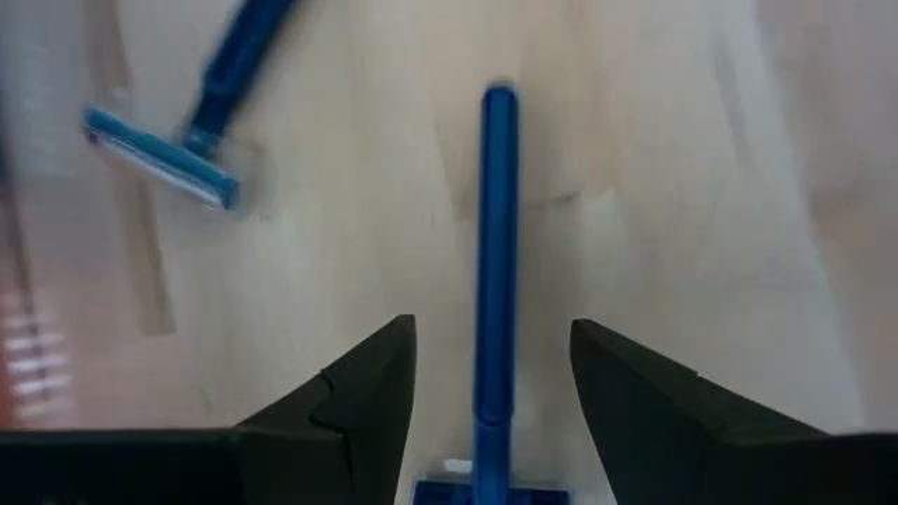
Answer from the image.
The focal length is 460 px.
Prompt: What's the horizontal offset of the blue razor at (500, 267) from the tool tip in this view?
Response: 0.1cm right.

Prompt: find the forward offset of the blue razor at (500, 267) from the fingertips along the approach axis
Response: 0.5cm.

Prompt: Up or down, and how much, to bring the fingers in line with the blue razor at (500, 267) in the wrist camera picture?
Response: 1.6cm up.

